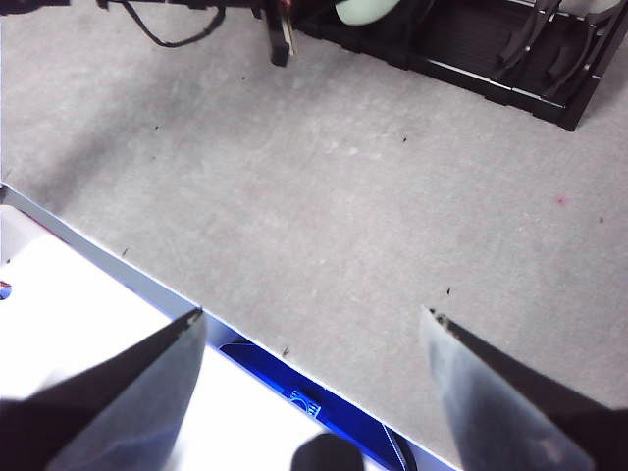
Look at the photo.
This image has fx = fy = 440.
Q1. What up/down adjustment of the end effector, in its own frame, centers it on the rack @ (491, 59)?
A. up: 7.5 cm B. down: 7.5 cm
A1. A

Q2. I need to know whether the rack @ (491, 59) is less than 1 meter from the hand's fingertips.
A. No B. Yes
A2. B

